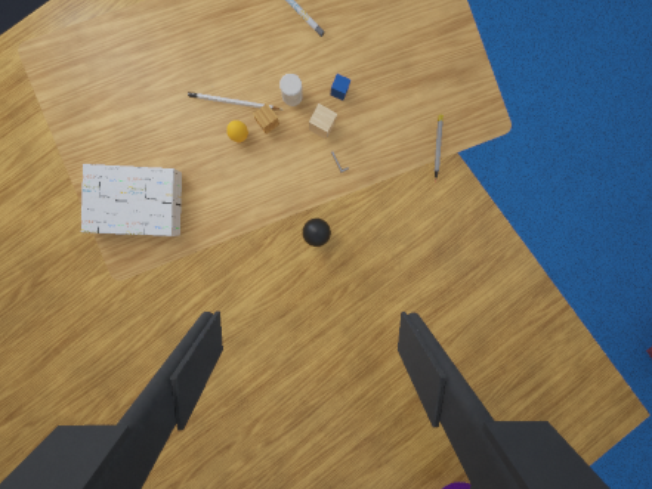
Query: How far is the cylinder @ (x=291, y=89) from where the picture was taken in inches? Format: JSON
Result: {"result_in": 15.2}
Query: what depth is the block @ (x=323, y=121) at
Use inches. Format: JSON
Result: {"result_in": 15.5}
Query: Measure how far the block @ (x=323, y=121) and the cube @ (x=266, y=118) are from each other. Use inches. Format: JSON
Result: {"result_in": 3.2}
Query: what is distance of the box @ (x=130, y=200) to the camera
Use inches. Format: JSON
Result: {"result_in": 15.1}
